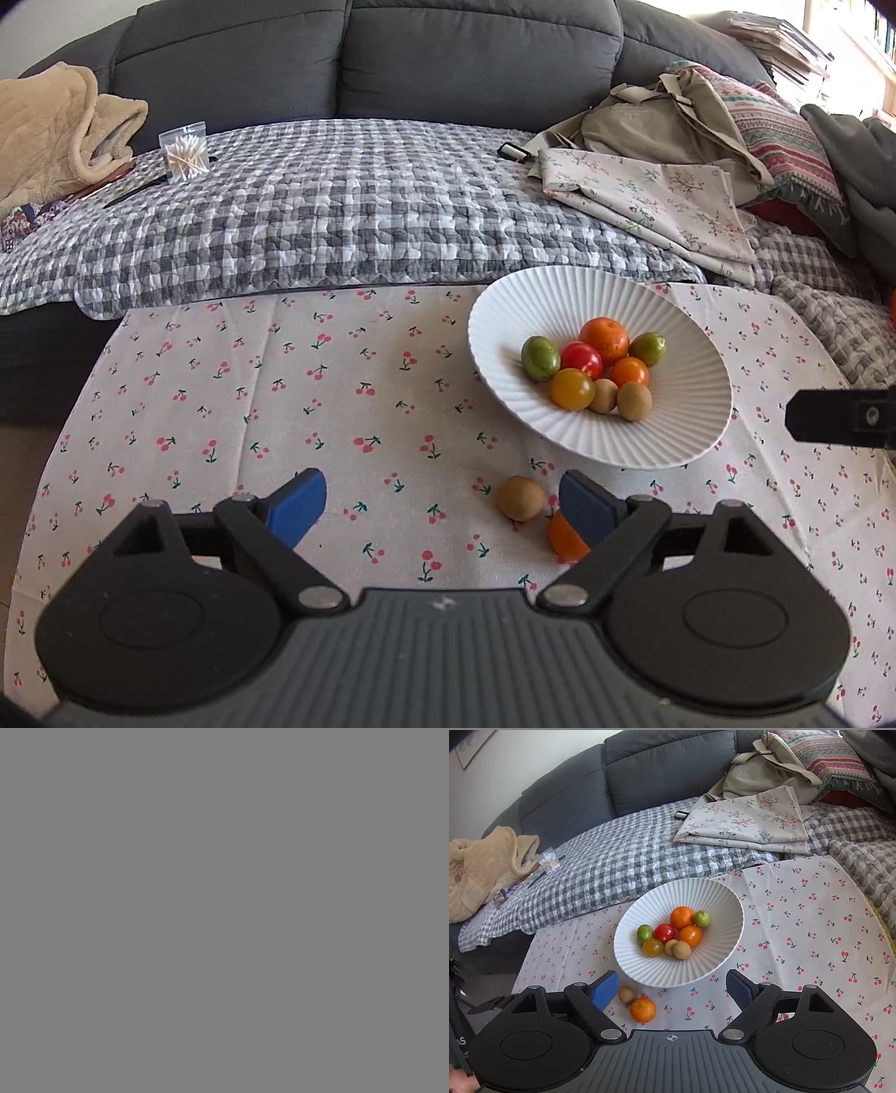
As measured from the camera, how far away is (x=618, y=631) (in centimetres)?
4.9

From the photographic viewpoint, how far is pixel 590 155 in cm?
55.1

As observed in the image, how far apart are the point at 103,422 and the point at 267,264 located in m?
0.214

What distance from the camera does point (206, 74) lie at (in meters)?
0.608

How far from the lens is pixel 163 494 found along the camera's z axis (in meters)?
0.230

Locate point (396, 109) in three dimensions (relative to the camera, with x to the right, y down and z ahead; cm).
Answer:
(-9.3, -53.4, 71.0)

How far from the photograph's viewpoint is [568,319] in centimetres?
35.2

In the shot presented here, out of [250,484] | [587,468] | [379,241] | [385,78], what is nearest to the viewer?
[250,484]

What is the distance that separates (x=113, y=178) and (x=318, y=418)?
77.1cm

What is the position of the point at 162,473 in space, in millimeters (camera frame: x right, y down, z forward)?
(-198, 68, 241)

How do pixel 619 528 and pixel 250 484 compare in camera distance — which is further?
pixel 250 484

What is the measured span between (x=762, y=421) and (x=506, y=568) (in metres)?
0.280

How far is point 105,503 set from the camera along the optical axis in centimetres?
21.5

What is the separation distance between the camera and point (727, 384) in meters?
0.273

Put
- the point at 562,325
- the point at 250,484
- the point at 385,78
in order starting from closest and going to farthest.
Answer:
the point at 250,484, the point at 562,325, the point at 385,78

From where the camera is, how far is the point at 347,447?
0.896ft

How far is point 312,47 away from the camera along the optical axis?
63.4cm

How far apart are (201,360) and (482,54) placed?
763 mm

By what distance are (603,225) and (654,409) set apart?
0.797 feet

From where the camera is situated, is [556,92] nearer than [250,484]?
No

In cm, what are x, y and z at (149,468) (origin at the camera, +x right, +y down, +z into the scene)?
(-21.2, 6.6, 24.2)

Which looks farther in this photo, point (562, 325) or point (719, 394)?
point (562, 325)

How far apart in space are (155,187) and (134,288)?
0.229m
